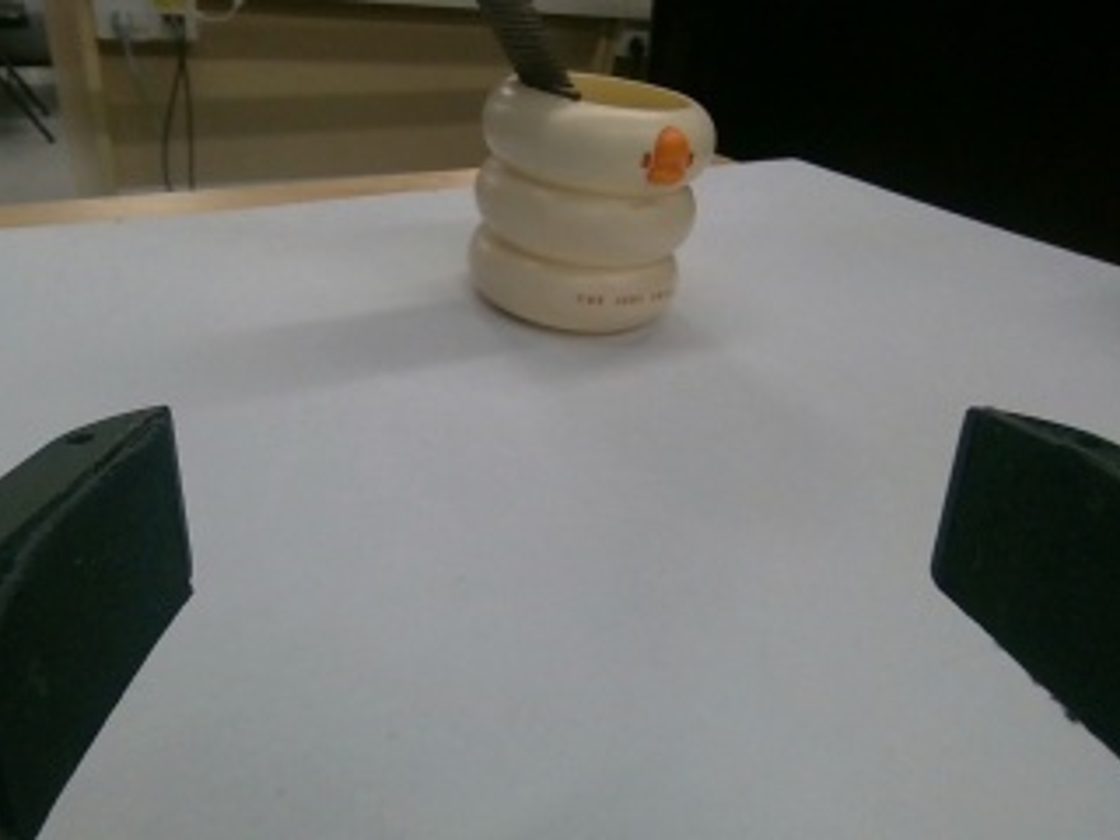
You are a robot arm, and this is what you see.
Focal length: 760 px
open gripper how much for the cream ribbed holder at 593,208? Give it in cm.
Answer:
9.7 cm
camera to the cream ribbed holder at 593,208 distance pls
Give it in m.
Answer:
Roughly 0.319 m.
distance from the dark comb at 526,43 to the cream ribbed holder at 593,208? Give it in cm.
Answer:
Estimated: 7.0 cm.
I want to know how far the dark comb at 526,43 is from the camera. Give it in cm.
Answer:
Looks like 30.3 cm.
